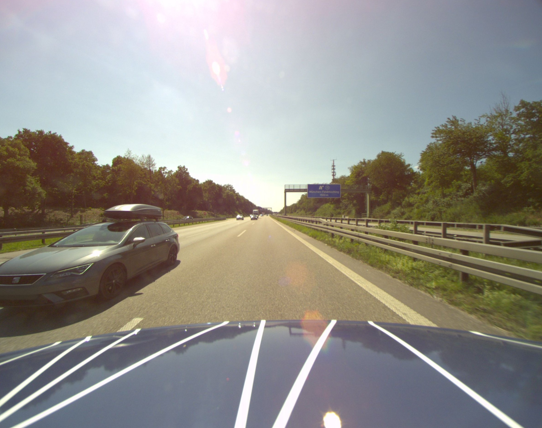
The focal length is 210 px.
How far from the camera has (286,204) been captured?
50750 millimetres

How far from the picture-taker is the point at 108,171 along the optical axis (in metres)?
63.5

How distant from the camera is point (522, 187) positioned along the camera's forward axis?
82.0 ft

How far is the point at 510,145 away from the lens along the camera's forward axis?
26958 millimetres

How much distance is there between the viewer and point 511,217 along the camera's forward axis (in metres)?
23.5

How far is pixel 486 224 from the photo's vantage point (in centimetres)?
2501

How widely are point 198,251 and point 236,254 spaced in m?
2.19

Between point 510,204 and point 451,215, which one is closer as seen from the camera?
point 510,204

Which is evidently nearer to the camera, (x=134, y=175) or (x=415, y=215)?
(x=415, y=215)

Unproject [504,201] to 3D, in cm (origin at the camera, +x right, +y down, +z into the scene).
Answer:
(2826, -153, 2640)

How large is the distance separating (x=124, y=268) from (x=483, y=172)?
7502 centimetres

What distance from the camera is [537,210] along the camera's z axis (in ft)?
75.7

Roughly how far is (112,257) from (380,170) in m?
55.5

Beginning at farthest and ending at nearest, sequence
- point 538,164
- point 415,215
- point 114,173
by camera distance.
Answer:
point 114,173 > point 415,215 > point 538,164

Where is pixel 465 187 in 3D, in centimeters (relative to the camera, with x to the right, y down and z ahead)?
(2908, -399, 3238)

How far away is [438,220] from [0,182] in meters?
61.4

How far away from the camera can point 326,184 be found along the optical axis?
166 ft

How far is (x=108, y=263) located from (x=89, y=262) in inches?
10.9

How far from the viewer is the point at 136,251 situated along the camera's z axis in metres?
4.66

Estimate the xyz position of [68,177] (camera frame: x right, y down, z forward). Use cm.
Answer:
(-4267, -760, 4252)

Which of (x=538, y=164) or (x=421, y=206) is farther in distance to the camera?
(x=421, y=206)

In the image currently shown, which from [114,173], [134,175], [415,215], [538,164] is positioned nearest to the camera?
[538,164]

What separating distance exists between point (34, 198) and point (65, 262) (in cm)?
3954
